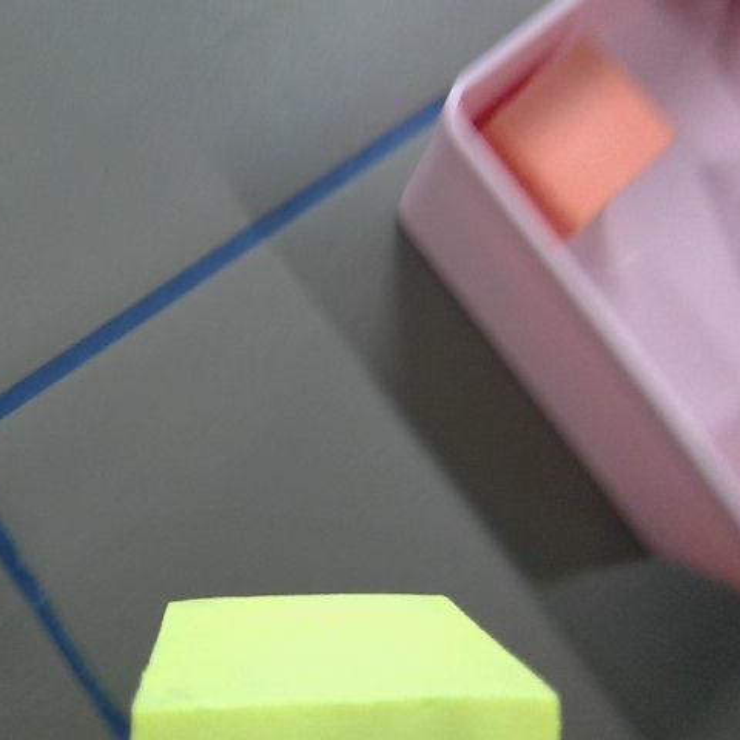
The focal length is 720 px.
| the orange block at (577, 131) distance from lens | 29.1 centimeters |
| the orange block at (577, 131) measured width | 6.3 centimeters |
